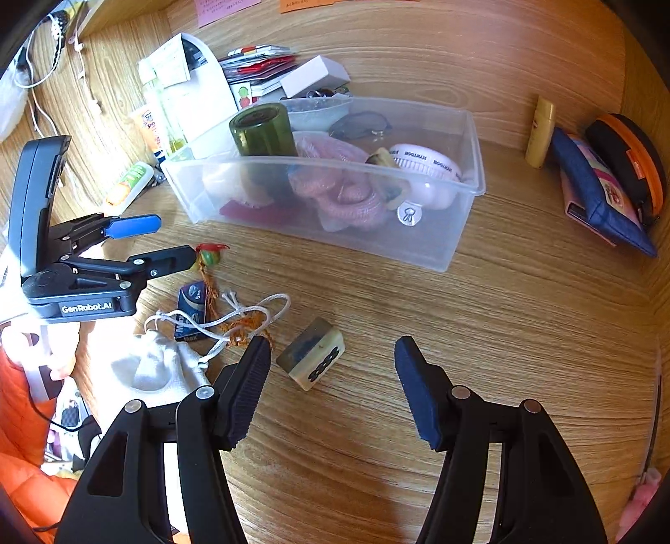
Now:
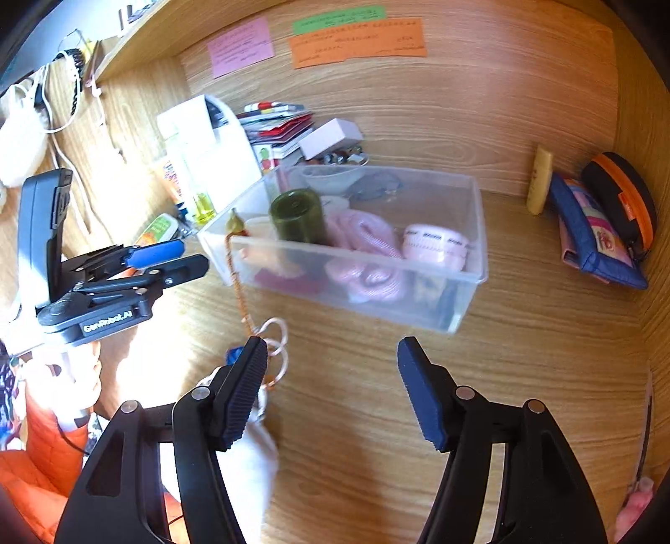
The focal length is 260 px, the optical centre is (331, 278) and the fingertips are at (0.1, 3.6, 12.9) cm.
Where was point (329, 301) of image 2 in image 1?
[300, 232]
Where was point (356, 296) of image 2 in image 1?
[329, 223]
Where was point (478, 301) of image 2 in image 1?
[472, 241]
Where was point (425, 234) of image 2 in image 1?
[407, 152]
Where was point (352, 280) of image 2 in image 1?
[321, 196]
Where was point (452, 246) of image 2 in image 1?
[440, 171]
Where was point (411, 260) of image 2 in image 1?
[388, 167]
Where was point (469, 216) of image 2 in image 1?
[463, 147]
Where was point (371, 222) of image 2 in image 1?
[350, 150]
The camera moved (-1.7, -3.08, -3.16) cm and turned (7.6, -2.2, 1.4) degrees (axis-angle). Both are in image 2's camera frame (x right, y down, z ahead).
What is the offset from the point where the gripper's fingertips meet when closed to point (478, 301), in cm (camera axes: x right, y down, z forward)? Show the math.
In image 1: (472, 241)
Lens distortion: too large to triangulate
Depth by eye: about 21.5 cm
Right of the camera: about 13.8 cm
Down from the camera: about 2.2 cm
From the fingertips = (right, down, depth) - fingertips = (13.8, 2.2, 21.5) - (0.1, 3.6, 12.9) = (13.7, -1.4, 8.6) cm
Between the fingers? no
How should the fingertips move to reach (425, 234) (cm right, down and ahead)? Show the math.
In image 1: (407, 152)
Lens distortion: too large to triangulate
Depth by eye: about 19.9 cm
Right of the camera: about 7.7 cm
Down from the camera: about -3.6 cm
From the fingertips = (right, down, depth) - fingertips = (7.7, -3.6, 19.9) - (0.1, 3.6, 12.9) = (7.6, -7.2, 7.0) cm
Between the fingers? no
